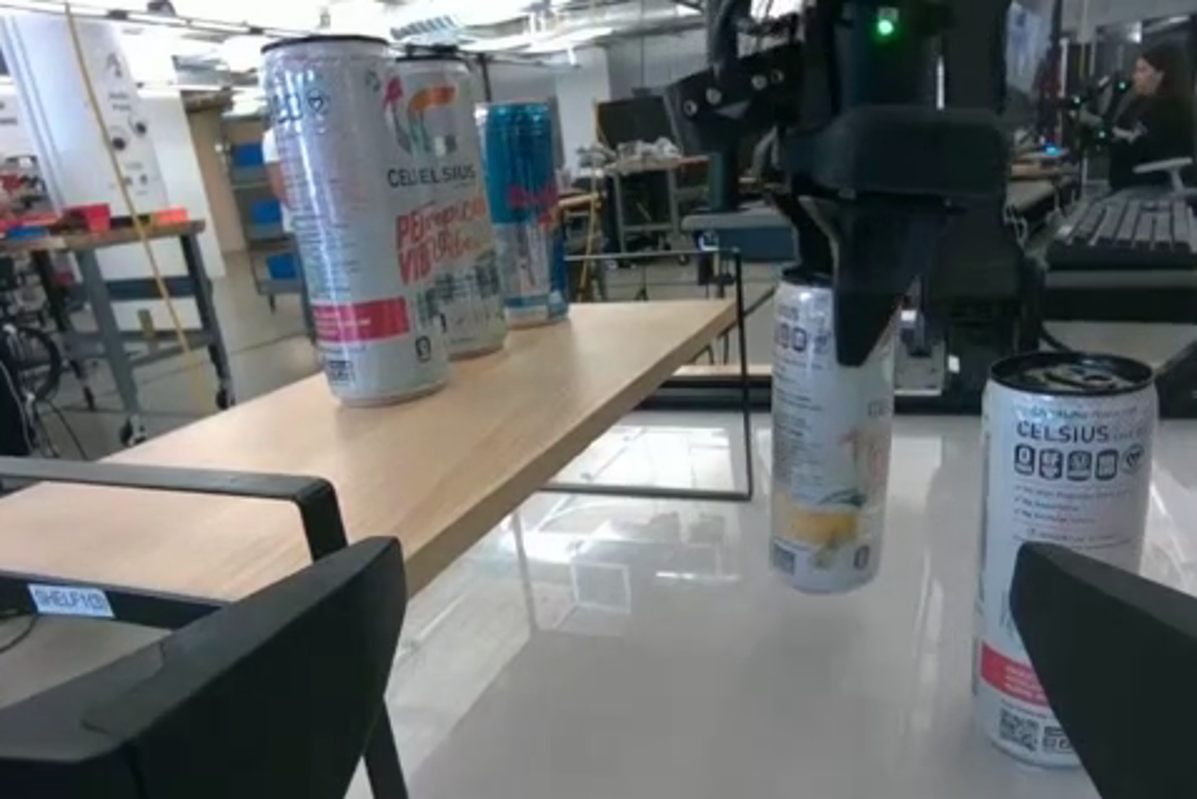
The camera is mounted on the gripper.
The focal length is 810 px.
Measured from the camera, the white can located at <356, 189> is 34 centimetres away.
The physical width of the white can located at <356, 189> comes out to 6 centimetres.
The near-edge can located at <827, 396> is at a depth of 37 centimetres.
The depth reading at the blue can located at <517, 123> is 48 centimetres.
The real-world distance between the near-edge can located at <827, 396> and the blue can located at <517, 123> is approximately 26 centimetres.
